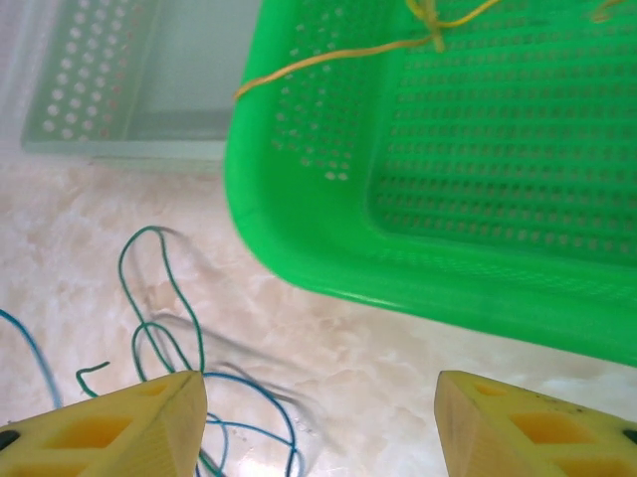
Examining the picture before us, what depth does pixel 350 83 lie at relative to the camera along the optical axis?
244mm

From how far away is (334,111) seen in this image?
9.29 inches

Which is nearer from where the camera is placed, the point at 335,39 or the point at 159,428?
the point at 159,428

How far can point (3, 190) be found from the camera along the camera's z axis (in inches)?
19.28

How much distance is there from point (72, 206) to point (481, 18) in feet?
1.369

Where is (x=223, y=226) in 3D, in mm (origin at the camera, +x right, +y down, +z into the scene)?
(-76, -13, 314)

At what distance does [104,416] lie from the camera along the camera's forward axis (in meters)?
0.071

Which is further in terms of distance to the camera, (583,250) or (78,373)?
(78,373)

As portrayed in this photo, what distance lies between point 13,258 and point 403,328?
45.8 cm

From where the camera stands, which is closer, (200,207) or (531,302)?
(531,302)

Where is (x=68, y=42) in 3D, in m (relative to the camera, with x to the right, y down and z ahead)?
(-0.218, -0.175, 0.338)

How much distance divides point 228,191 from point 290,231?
0.122ft

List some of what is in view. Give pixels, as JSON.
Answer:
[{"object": "blue cable", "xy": [274, 402]}, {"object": "dark green cable", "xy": [125, 287]}]

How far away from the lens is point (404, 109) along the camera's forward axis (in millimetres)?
258

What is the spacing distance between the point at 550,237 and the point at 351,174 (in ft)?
0.392

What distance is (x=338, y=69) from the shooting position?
0.764 feet

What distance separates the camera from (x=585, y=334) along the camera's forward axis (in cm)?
11.5

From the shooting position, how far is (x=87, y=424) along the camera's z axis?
7.1cm
